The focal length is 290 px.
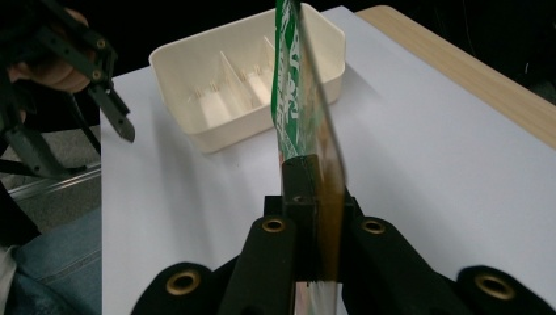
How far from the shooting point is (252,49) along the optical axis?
437mm

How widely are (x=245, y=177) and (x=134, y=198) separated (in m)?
0.142

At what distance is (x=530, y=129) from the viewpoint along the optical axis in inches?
14.64

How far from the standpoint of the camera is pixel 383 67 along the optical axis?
452mm

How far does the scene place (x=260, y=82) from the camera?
1.497ft

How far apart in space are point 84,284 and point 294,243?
0.485m

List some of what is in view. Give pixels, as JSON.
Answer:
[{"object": "pouch", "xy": [308, 124]}]

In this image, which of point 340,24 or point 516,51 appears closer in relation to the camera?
point 340,24

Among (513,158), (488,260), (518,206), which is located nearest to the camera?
(488,260)

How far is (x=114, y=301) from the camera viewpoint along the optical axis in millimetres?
279

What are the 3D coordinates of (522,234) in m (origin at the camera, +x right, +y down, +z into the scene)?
(0.231, 0.073, 0.267)

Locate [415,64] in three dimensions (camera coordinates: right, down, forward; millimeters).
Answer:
(216, -145, 445)

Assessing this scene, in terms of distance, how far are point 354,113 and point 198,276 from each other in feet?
1.205

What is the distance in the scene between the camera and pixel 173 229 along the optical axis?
1.046 feet

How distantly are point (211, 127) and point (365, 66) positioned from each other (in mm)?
276

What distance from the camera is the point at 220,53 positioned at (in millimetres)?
416

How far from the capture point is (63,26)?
0.207 m

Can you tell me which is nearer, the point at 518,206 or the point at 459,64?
the point at 518,206
